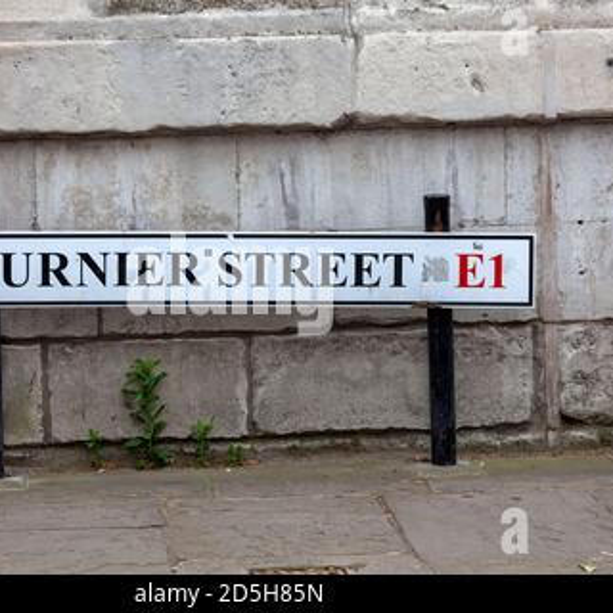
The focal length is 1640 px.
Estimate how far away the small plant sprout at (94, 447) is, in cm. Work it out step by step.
Edge pixels: (94, 428), (95, 469)
Real span ≈ 18.8 cm
Span in the image = √((95 − 94)² + (469 − 428)²) = 41 px
Depth = focal length × real span / span in the image = 1640 × 18.8 / 41 = 752.0 cm
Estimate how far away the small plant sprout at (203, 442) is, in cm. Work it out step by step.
Edge pixels: (204, 419), (197, 464)
Real span ≈ 20.8 cm
Span in the image = √((204 − 197)² + (464 − 419)²) = 46 px
Depth = focal length × real span / span in the image = 1640 × 20.8 / 46 = 741.6 cm
